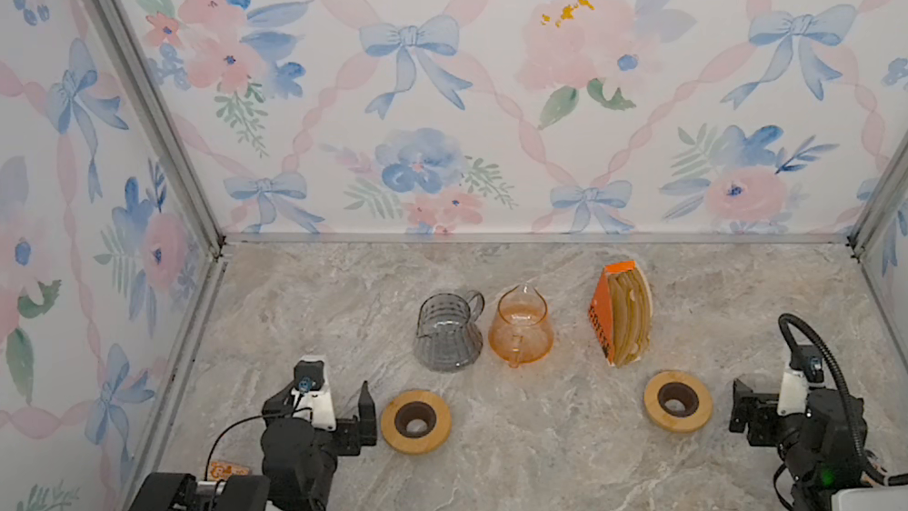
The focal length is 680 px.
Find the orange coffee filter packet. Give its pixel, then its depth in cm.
(621, 305), 105.0 cm
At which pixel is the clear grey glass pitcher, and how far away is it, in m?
(447, 337), 1.005 m
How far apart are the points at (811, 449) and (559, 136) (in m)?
0.628
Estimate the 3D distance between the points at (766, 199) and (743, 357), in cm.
33.1
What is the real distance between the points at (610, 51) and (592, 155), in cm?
19.2
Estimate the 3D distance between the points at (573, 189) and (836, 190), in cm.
47.3
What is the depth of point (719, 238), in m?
1.296
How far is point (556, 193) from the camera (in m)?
1.218
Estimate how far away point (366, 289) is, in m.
1.174
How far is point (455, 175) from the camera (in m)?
1.184
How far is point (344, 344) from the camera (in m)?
1.102
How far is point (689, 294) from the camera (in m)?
1.176
